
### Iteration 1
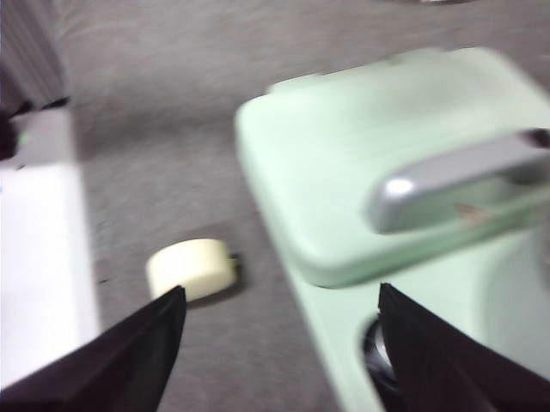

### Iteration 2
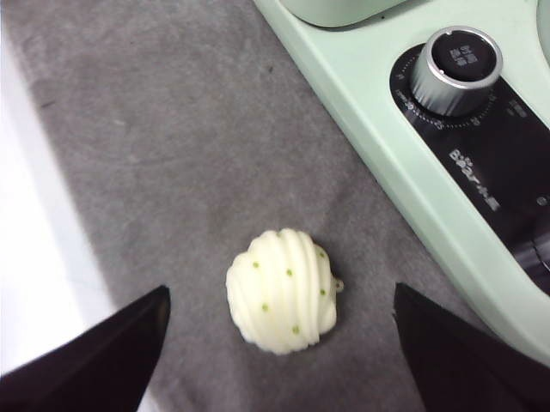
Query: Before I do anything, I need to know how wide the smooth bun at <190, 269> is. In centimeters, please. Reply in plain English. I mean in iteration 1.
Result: Somewhere near 4.6 cm.
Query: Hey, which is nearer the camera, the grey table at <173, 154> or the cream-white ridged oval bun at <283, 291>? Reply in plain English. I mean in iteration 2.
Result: It looks like the cream-white ridged oval bun is nearer.
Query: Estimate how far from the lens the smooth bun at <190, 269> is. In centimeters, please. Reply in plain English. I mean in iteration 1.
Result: 28.6 cm.
